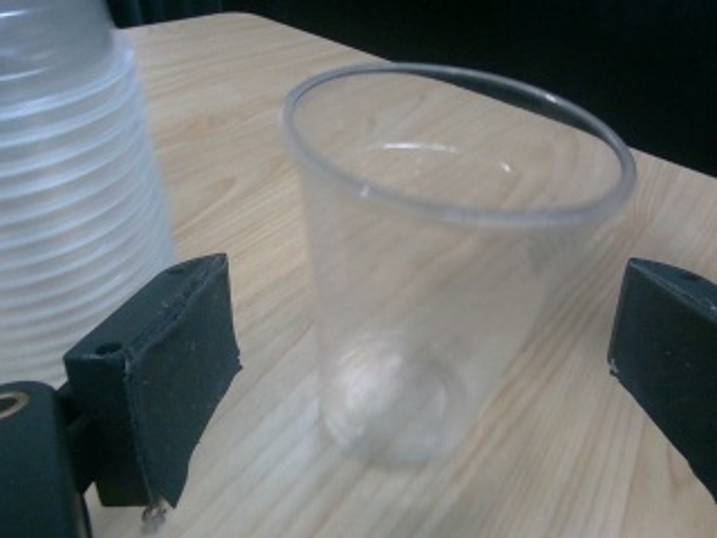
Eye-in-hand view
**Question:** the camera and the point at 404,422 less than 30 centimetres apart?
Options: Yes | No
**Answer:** Yes

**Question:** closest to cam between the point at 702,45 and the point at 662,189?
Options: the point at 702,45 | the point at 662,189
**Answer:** the point at 662,189

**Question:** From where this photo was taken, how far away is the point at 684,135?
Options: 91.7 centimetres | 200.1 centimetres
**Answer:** 91.7 centimetres

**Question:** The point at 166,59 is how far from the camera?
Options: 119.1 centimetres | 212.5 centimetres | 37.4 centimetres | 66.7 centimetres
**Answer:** 37.4 centimetres

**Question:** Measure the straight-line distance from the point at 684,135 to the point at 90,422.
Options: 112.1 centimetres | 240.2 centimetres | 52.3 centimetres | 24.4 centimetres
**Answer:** 112.1 centimetres

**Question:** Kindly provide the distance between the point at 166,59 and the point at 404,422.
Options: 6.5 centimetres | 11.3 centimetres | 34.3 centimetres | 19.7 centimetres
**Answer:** 34.3 centimetres

